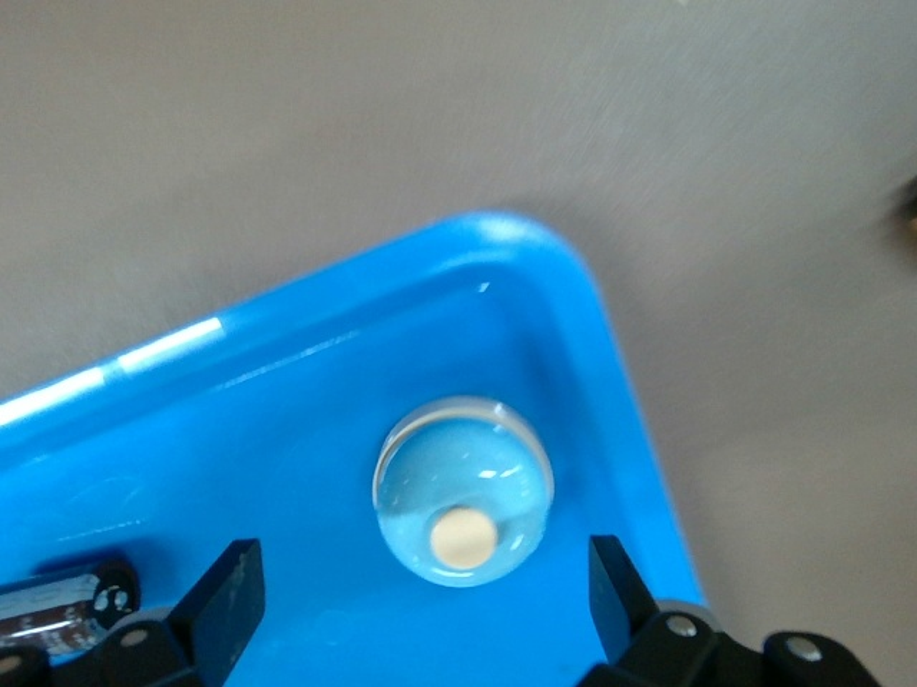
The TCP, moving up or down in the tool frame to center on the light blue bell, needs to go 13 mm up.
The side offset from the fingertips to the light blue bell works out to 11 mm right.
